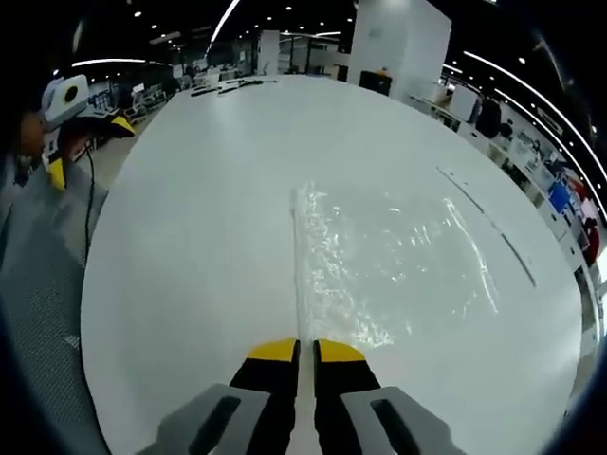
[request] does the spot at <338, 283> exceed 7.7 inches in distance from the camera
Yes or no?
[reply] no
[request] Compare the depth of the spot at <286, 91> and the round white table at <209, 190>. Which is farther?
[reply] the spot at <286, 91>
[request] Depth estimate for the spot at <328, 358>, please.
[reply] 3.3 inches
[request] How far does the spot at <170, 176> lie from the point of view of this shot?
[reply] 8.9 inches
